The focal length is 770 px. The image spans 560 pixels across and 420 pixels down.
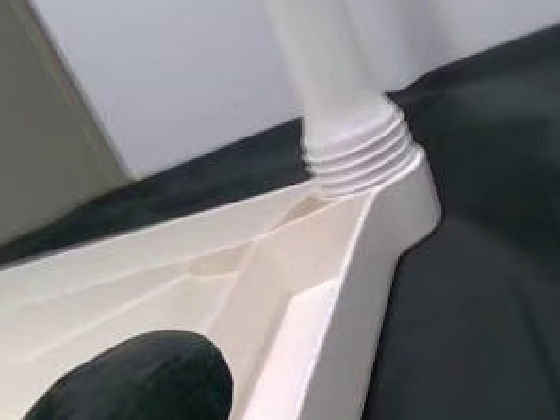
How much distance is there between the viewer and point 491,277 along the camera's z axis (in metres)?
0.265

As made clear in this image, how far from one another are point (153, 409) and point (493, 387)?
0.150m

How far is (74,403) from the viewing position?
7.9cm

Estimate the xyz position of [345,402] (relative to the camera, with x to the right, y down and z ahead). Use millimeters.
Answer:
(19, 55, 215)

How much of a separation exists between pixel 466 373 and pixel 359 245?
68mm

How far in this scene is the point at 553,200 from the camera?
0.296 meters

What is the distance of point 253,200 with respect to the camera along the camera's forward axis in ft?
1.095

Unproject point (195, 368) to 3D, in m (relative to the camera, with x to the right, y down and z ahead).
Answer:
(-0.010, 0.019, 0.092)

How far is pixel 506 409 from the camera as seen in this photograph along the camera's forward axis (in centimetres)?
19.8

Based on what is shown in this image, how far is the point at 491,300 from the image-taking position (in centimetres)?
25.1

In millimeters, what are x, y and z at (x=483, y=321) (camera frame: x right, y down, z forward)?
(66, 36, 242)

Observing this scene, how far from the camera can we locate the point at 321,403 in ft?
0.659

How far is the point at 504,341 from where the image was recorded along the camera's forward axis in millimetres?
226

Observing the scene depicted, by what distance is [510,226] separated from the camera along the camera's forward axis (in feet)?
0.962
